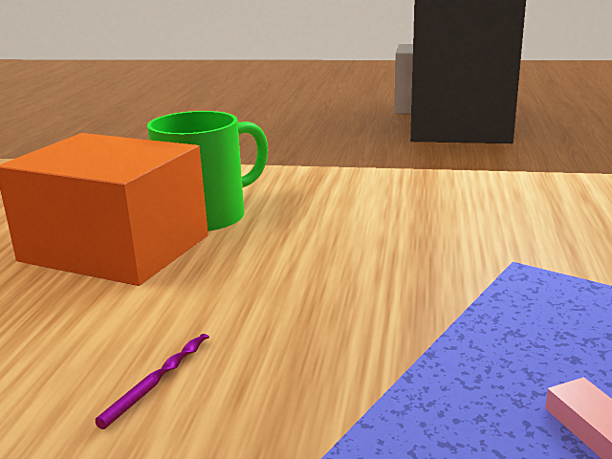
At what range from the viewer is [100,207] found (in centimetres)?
48.2

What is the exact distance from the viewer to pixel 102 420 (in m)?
0.35

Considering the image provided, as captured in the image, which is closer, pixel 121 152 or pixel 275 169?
pixel 121 152

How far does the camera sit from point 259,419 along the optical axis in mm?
358

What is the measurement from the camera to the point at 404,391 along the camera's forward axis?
0.37m

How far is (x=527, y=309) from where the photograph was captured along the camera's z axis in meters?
0.45

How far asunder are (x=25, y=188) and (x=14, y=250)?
0.192ft

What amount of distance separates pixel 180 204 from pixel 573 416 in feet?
1.04

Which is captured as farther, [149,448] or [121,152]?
[121,152]

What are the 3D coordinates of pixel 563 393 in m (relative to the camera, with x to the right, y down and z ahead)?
(0.130, 0.083, 0.346)

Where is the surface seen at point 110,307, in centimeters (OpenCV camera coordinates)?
(-13.2, 5.3, 47.0)

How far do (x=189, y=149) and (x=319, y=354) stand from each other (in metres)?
0.21

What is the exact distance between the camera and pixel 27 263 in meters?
0.54

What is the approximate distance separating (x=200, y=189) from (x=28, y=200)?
127mm

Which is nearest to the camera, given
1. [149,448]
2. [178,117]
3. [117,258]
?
[149,448]

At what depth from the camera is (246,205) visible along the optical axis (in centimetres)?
63.5

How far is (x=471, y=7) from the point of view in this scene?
2674 mm
